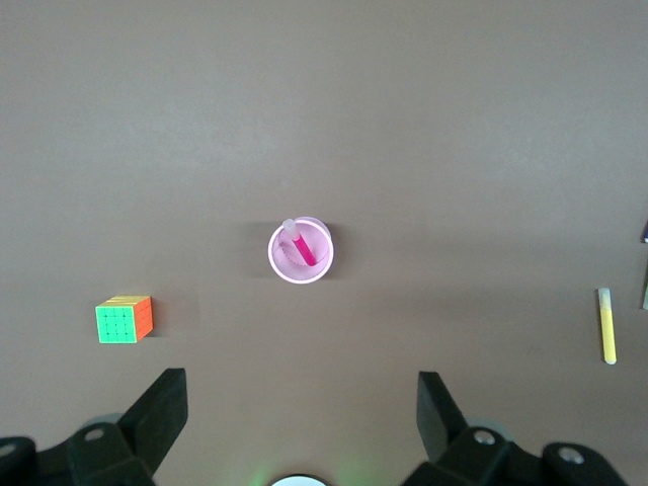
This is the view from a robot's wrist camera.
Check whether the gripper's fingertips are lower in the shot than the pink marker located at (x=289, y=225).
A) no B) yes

B

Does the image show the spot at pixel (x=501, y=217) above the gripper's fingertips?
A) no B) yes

B

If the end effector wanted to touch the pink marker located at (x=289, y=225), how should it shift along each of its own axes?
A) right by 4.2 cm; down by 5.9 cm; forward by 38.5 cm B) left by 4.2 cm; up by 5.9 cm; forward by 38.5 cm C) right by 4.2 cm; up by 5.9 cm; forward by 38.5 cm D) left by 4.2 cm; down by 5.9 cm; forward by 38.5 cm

B

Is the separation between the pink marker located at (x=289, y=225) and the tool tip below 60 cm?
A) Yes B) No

A

